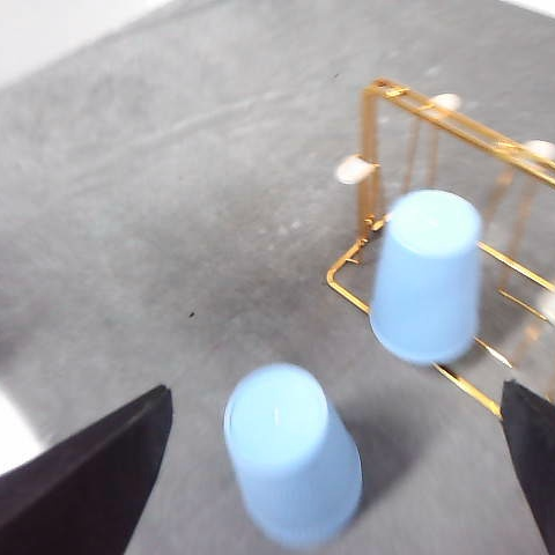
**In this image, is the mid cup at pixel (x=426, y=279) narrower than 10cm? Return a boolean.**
true

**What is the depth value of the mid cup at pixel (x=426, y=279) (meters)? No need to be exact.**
I'd say 0.32m.

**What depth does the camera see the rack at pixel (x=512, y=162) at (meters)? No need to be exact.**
Somewhere near 0.32m.

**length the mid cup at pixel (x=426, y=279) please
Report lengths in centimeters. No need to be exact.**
Somewhere around 13cm.

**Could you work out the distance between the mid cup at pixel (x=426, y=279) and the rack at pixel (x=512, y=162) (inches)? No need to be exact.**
Just about 3in.

